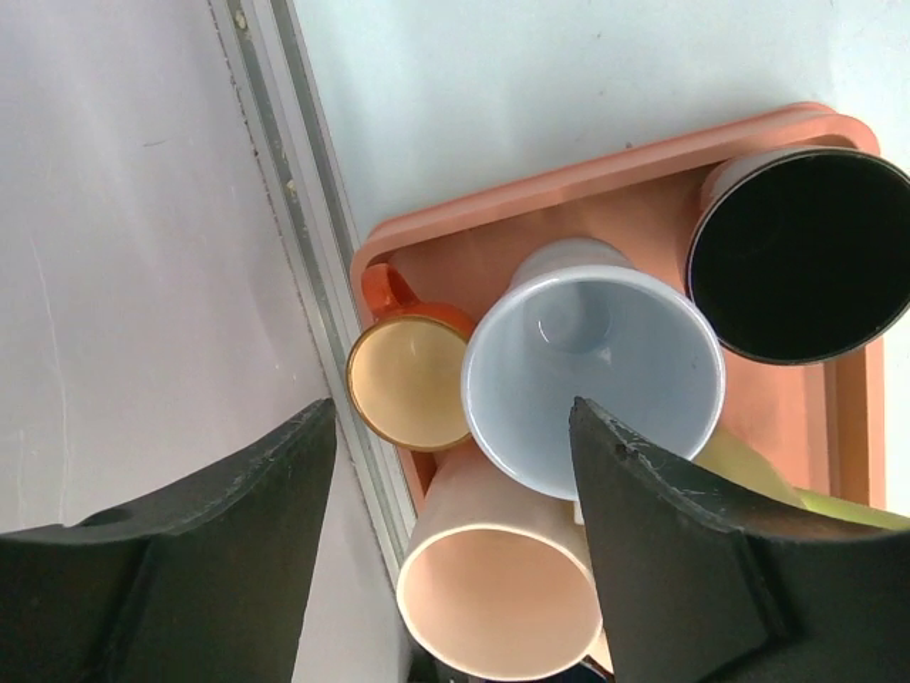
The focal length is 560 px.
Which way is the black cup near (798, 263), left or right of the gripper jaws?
Right.

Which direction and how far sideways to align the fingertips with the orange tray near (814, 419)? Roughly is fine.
Right by 18 cm.

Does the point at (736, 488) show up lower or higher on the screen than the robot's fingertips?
Lower.

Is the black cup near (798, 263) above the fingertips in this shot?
Yes.

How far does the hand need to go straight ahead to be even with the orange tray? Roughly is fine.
6 cm.

